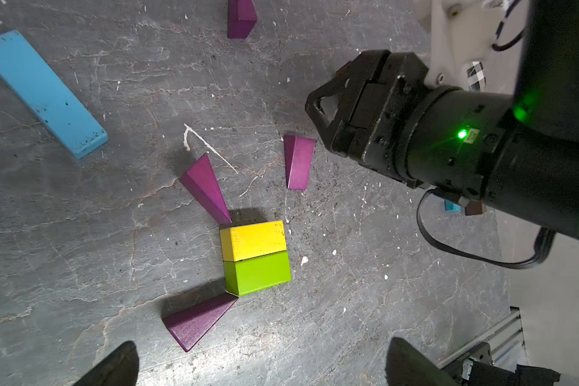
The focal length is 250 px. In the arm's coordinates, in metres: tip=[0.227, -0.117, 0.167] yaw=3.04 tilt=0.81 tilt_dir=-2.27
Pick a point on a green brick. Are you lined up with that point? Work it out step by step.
Green brick: at (257, 273)
Going straight down, the gripper lands at: (176, 302)
Offset right in the image: about 0.066 m
Offset up in the image: about 0.024 m
Image right, in the arm's axes = (cos(yaw), sin(yaw)) = (cos(3.04), sin(3.04)) = (-0.995, 0.101)
Image up, in the arm's axes = (-sin(yaw), cos(yaw)) = (-0.101, -0.995)
Move = offset right * image right + offset up * image up = 0.066 * (-0.995, 0.101) + 0.024 * (-0.101, -0.995) = (-0.068, -0.017) m
Target = tip + move = (0.227, -0.117) + (-0.068, -0.017) = (0.159, -0.134) m
Distance to move = sqrt((-0.068)^2 + (-0.017)^2) = 0.070 m
Lined up (within 0.02 m)? 0.070 >= 0.02, so no
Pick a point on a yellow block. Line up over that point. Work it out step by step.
Yellow block: at (259, 239)
Going straight down, the gripper lands at: (176, 302)
Offset right in the image: about 0.069 m
Offset up in the image: about 0.054 m
Image right, in the arm's axes = (cos(yaw), sin(yaw)) = (cos(3.04), sin(3.04)) = (-0.995, 0.101)
Image up, in the arm's axes = (-sin(yaw), cos(yaw)) = (-0.101, -0.995)
Move = offset right * image right + offset up * image up = 0.069 * (-0.995, 0.101) + 0.054 * (-0.101, -0.995) = (-0.074, -0.047) m
Target = tip + move = (0.227, -0.117) + (-0.074, -0.047) = (0.153, -0.164) m
Distance to move = sqrt((-0.074)^2 + (-0.047)^2) = 0.088 m
Lined up before the move (within 0.02 m)? 0.088 >= 0.02, so no
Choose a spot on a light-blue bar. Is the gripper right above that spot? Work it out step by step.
Light-blue bar: at (7, 52)
Going straight down, the gripper lands at: (176, 302)
Offset right in the image: about -0.127 m
Offset up in the image: about 0.169 m
Image right, in the arm's axes = (cos(yaw), sin(yaw)) = (cos(3.04), sin(3.04)) = (-0.995, 0.101)
Image up, in the arm's axes = (-sin(yaw), cos(yaw)) = (-0.101, -0.995)
Move = offset right * image right + offset up * image up = -0.127 * (-0.995, 0.101) + 0.169 * (-0.101, -0.995) = (0.109, -0.181) m
Target = tip + move = (0.227, -0.117) + (0.109, -0.181) = (0.336, -0.298) m
Distance to move = sqrt(0.109^2 + (-0.181)^2) = 0.211 m
Lined up (within 0.02 m)? 0.211 >= 0.02, so no
